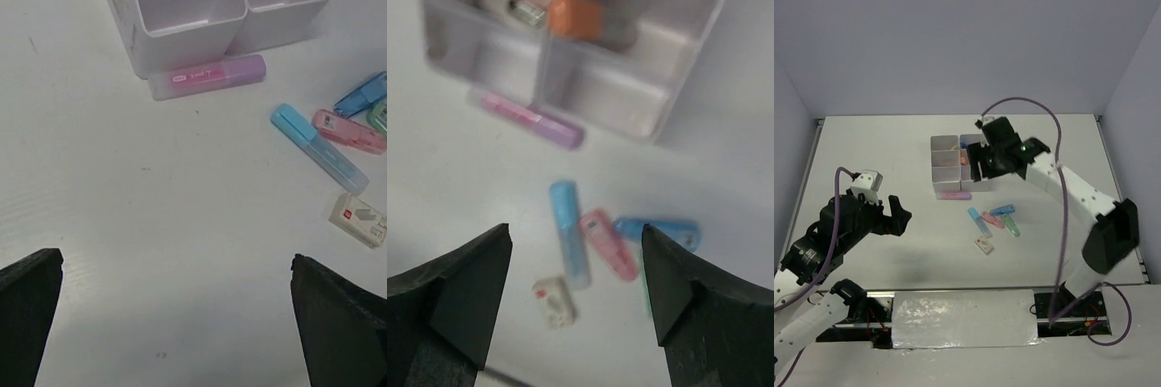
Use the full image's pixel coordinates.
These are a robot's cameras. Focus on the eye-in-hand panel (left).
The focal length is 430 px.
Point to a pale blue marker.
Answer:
(318, 149)

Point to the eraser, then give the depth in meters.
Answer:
(359, 219), 0.405 meters

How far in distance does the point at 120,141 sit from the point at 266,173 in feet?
0.464

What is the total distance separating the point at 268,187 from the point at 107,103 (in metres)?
0.169

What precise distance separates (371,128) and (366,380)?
1.325ft

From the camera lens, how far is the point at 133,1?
1.097 feet

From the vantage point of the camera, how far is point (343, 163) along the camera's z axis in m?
0.418

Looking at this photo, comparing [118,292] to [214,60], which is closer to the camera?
[118,292]

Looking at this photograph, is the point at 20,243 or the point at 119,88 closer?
the point at 20,243

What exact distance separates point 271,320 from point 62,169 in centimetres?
22.5

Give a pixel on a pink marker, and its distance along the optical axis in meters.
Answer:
[350,130], 0.432 meters

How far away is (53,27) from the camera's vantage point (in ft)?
1.294

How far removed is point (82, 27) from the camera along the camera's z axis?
15.81 inches

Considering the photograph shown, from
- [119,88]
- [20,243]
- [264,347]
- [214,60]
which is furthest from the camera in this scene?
[214,60]

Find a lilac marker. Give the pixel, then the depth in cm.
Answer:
(207, 76), 40.4 cm

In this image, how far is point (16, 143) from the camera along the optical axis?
0.359 metres

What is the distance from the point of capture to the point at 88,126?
0.378 meters

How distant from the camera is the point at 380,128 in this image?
1.474 feet

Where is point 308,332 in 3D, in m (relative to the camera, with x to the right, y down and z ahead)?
(0.034, 0.041, 0.123)

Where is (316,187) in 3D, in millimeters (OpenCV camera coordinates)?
(121, -6, 419)

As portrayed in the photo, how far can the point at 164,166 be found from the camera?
38.6 cm

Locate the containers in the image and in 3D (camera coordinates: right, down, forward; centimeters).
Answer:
[169,43], at (-2.0, -12.4, 35.8)
